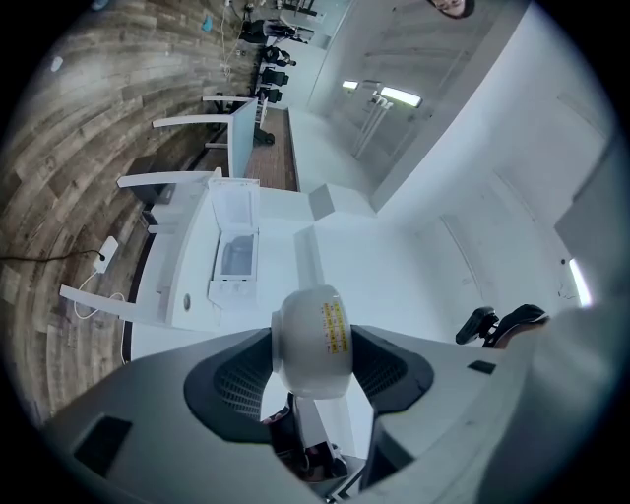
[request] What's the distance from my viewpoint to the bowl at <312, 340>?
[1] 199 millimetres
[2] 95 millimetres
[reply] 2
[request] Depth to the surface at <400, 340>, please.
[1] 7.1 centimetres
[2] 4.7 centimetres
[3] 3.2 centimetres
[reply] 1
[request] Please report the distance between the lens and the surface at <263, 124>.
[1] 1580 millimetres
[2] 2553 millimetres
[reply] 2
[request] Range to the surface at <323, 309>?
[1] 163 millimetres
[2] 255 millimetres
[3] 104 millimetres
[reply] 3
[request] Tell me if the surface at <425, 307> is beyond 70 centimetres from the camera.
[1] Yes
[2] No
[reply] 1
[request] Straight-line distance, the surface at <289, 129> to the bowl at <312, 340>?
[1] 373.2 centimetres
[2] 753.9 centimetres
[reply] 1
